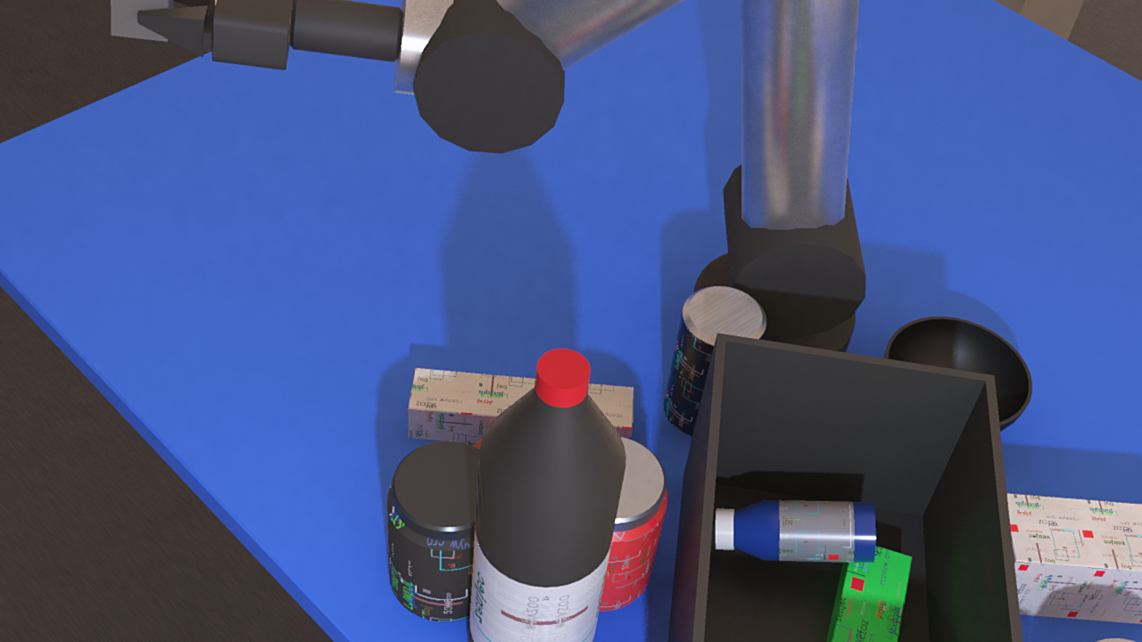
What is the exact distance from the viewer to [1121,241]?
4.448 ft

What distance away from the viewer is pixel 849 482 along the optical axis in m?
1.08

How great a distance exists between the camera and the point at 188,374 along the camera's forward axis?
3.747ft

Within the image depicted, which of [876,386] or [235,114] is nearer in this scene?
[876,386]

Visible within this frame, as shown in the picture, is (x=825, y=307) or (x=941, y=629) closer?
(x=941, y=629)

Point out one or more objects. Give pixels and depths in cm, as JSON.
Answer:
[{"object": "jar", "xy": [434, 530], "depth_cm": 92.0}]

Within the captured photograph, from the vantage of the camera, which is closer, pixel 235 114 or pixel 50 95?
pixel 235 114

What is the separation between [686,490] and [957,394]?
214mm

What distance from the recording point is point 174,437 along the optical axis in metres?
1.10

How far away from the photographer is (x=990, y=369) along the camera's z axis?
46.97 inches

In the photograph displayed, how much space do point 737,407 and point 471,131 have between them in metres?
0.29

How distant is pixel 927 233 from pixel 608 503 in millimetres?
649

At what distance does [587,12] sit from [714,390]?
27.8cm

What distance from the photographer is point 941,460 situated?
3.444 ft

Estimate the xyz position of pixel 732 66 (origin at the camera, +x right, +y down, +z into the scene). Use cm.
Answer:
(17.6, -27.7, 150.0)

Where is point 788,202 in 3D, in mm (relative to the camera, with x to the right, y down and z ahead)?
(169, -92, 1071)

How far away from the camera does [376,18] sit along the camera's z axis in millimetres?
1006

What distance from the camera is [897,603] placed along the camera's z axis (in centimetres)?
100.0
